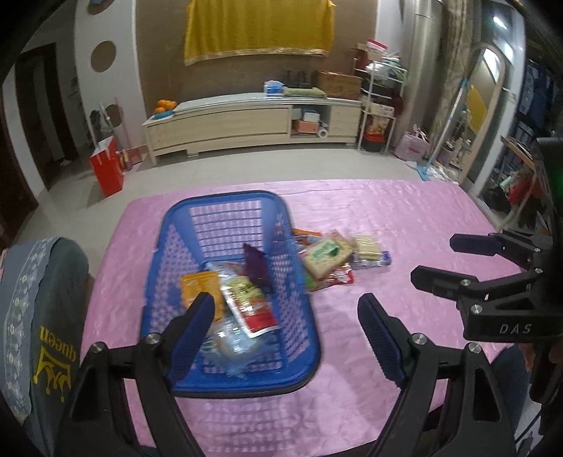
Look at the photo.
(1) For this image, determine the depth of the red pouch at pixel column 340, row 278.
Solution: 34.6 cm
(2) Less than 100 cm between the lens and point column 215, row 142?
Solution: no
(3) Camera distance of the purple sachet?
Solution: 33.5 cm
(4) How far does the camera sit from point column 358, row 150?
Solution: 162.4 cm
(5) Find an orange packet and give the pixel.
Solution: column 197, row 281
